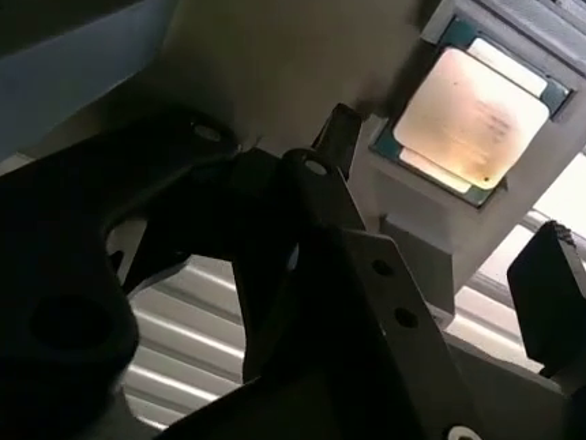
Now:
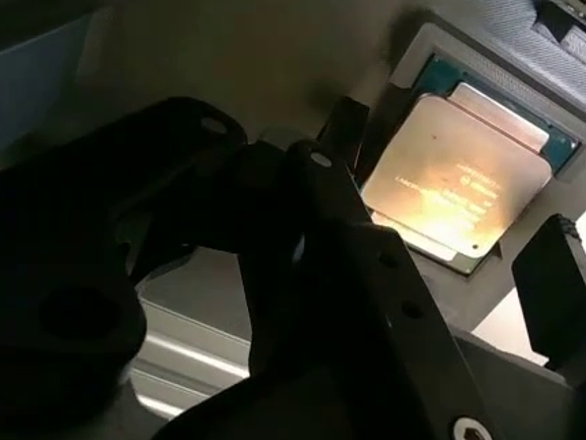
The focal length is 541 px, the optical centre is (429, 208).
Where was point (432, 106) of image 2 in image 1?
[454, 58]
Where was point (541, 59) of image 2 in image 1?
[540, 23]
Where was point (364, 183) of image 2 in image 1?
[395, 124]
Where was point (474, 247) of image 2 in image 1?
[486, 179]
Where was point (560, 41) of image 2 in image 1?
[555, 2]
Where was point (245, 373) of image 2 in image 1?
hidden
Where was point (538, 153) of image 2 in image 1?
[538, 97]
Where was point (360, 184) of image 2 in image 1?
[393, 124]
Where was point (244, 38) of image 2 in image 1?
[302, 4]
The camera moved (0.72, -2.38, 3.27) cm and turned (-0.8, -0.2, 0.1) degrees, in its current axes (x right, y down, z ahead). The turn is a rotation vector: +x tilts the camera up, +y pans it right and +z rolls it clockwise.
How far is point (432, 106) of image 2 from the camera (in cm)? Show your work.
Match in image 1: (454, 58)
Lens distortion: small
Without the rotation = (454, 58) rotated by (0.8, 0.2, -0.1) degrees = (456, 50)
Shift in y = 50 - 106 = -56 px
Pixels from centre = 50 - 208 = -158 px
Depth = (focal length · move down - pixels from centre · move ahead) / shift = (541 · (-2.38) - (-158) · 3.27) / (-56) = (-1287.58 - (-516.66)) / (-56) = -770.92 / (-56) = 13.8 cm
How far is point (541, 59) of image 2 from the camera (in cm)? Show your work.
Match in image 1: (540, 23)
Lens distortion: small
Without the rotation = (540, 23) rotated by (0.8, 0.2, -0.1) degrees = (542, 14)
Shift in y = 14 - 59 = -45 px
Pixels from centre = 14 - 208 = -194 px
Depth = (focal length · move down - pixels from centre · move ahead) / shift = (541 · (-2.38) - (-194) · 3.27) / (-45) = (-1287.58 - (-634.38)) / (-45) = -653.2 / (-45) = 14.5 cm
